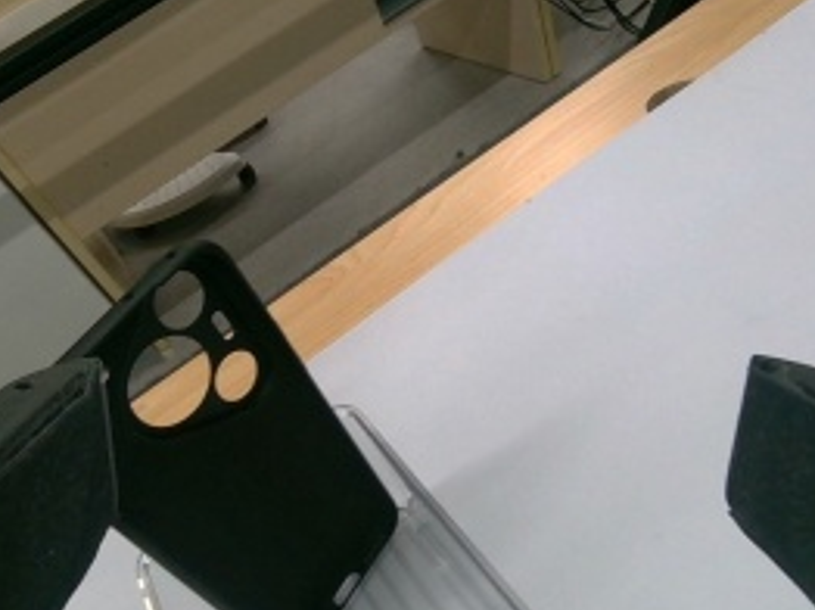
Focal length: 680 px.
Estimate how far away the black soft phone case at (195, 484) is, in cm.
23.3
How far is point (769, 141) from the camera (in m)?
0.370
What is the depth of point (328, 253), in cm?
156.8
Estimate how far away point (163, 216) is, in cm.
184.3
